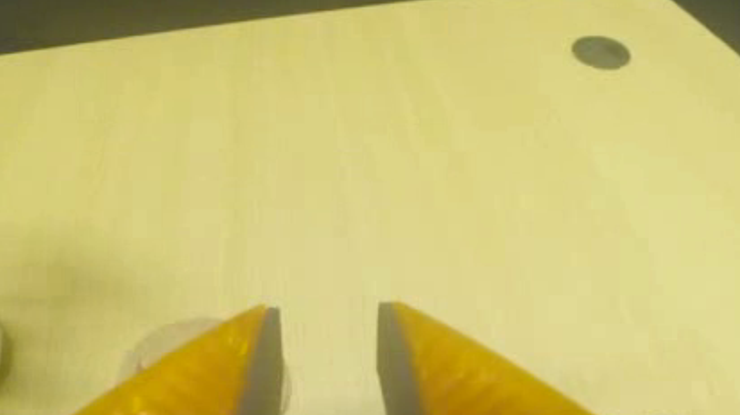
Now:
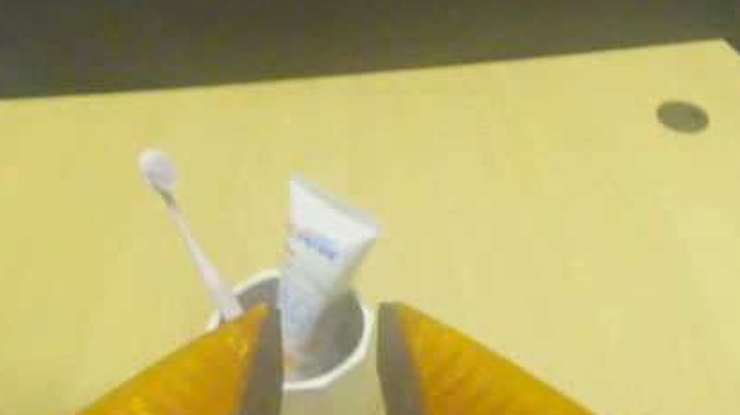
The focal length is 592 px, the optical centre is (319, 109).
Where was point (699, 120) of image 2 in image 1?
[620, 56]
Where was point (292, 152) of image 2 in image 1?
[173, 105]
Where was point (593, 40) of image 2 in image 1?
out of view
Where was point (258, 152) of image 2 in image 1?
[137, 107]
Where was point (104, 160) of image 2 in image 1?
out of view
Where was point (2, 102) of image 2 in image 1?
out of view
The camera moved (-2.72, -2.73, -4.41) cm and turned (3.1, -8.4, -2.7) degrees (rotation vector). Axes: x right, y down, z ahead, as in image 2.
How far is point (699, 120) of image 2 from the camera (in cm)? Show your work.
Match in image 1: (620, 56)
Lens distortion: too large to triangulate
Estimated depth ~ 48.4 cm
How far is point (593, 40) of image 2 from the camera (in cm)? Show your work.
Match in image 1: out of view, so can't triangulate
Estimated depth ~ 60.1 cm
